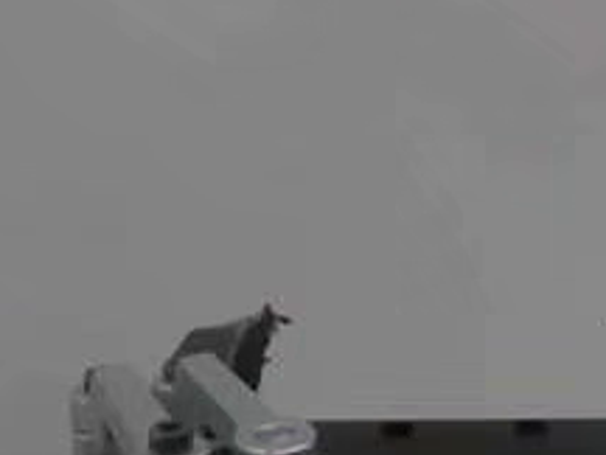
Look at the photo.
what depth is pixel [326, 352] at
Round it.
About 27 inches.
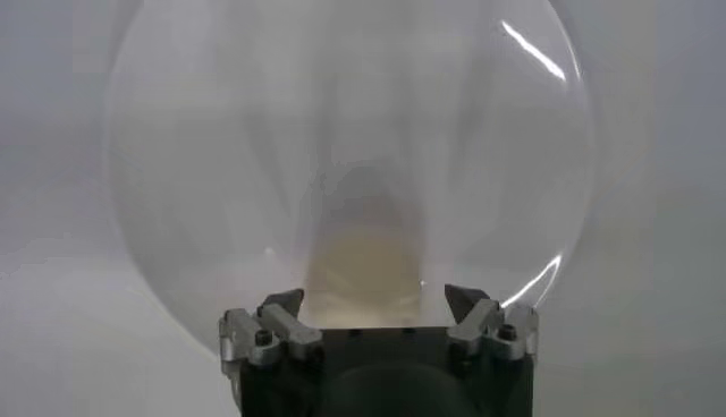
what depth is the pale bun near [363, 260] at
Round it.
About 10 inches.
